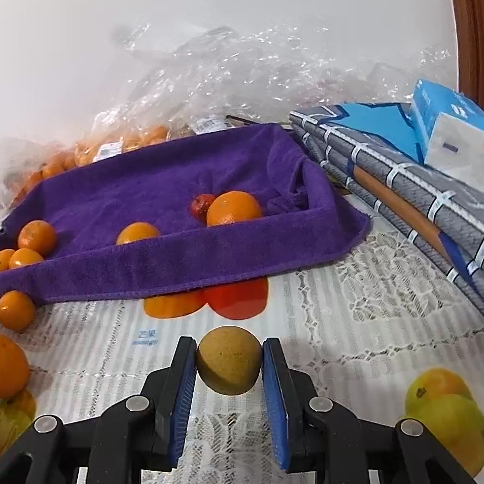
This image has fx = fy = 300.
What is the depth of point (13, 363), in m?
0.147
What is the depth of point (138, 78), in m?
0.418
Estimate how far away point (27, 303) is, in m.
0.197
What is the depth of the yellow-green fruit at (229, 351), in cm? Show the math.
Real span ≈ 2.7 cm
Endpoints: (229, 326), (229, 395)
Apparent span = 395 − 326 = 69 px
Distance from the camera = focal length × real span ÷ apparent span = 300 × 2.7 ÷ 69 = 11.7 cm
